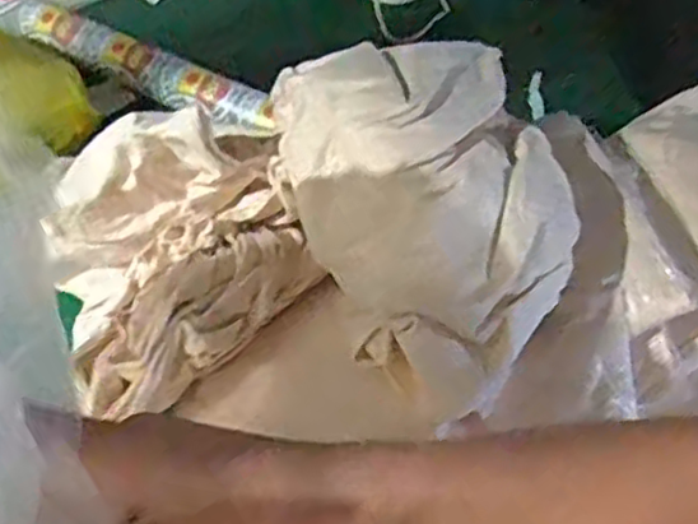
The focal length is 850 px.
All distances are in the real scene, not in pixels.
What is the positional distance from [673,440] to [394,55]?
338mm

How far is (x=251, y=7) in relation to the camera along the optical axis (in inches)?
42.95

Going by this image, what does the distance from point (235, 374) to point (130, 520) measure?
29.7 cm

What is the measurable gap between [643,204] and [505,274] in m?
0.169

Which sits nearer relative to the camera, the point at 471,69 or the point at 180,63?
the point at 471,69

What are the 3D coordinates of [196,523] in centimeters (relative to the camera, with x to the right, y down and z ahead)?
(-5.2, 8.9, 28.8)

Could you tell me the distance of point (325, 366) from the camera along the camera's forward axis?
54.1 centimetres

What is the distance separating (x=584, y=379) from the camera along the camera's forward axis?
53.3cm

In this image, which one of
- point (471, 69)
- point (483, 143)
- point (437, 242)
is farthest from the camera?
point (471, 69)

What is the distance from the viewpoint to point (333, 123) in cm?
54.5

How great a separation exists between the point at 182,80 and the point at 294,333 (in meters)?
0.357

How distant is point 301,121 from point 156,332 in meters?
0.168

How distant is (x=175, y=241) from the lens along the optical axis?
22.44 inches

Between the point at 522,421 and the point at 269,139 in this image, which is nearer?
the point at 522,421

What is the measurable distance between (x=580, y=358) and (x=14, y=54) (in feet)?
1.794

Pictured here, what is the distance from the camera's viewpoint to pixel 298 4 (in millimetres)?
1076

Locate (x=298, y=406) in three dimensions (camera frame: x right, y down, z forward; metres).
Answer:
(-0.032, 0.091, 0.534)

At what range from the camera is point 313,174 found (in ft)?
1.803

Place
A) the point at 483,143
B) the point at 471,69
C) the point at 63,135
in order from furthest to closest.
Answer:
the point at 63,135 > the point at 471,69 > the point at 483,143

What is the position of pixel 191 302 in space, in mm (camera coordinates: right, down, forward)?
(-99, 26, 539)

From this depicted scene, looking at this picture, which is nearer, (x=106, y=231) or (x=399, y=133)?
(x=399, y=133)

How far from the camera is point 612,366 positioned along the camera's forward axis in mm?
537

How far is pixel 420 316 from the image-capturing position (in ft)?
1.576
